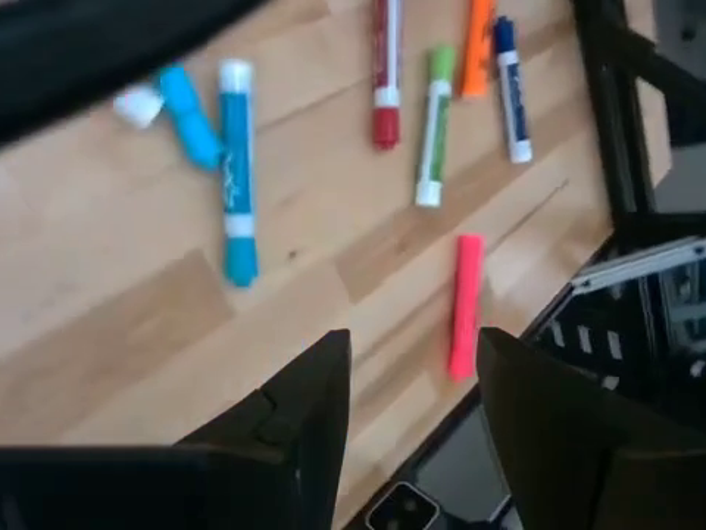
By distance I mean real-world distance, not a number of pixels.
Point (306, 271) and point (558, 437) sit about 0.25 meters from each other.
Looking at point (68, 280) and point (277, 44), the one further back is point (277, 44).
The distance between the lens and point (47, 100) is 0.22 meters.
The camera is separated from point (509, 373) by 0.09 meters.
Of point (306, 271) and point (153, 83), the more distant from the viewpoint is point (306, 271).
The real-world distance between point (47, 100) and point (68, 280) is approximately 0.08 meters.
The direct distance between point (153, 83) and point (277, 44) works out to 0.08 meters.
